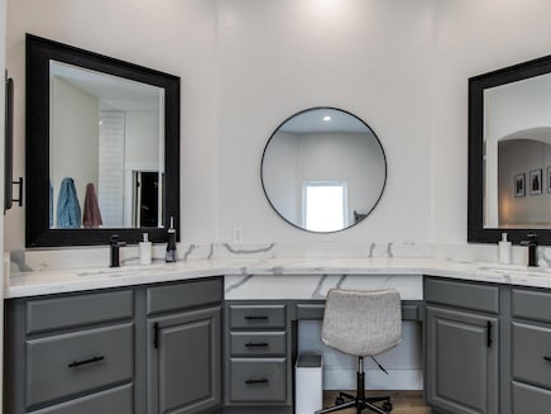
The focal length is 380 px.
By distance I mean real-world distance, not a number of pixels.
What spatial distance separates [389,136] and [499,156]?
2.59 feet

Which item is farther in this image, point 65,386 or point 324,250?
point 324,250

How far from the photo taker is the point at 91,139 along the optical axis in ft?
8.13

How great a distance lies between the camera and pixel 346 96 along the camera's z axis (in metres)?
2.87

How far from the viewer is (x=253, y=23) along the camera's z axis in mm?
2973

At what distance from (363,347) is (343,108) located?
1758 millimetres

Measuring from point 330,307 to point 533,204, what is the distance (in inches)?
56.7

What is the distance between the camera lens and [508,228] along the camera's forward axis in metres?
2.30

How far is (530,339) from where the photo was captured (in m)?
1.66

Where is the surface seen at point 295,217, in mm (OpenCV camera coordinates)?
(162, 80, 2861)

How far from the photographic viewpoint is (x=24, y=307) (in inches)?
67.4

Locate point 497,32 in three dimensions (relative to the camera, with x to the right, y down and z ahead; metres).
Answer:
(1.51, -1.18, 2.45)

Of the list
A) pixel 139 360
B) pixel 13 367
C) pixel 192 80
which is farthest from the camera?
pixel 192 80

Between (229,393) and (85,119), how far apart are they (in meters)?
1.84

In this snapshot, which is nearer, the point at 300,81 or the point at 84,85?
the point at 84,85

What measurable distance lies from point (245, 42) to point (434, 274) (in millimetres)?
2164

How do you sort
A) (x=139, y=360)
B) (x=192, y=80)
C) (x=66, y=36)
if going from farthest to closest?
(x=192, y=80), (x=66, y=36), (x=139, y=360)

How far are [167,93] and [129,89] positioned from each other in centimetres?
25

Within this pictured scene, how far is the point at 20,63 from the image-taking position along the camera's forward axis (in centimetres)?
228

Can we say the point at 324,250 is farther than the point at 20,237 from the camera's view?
Yes

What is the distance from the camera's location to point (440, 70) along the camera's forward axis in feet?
8.92

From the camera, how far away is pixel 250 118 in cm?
294

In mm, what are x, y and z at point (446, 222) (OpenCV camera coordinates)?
(1264, 112, 2637)
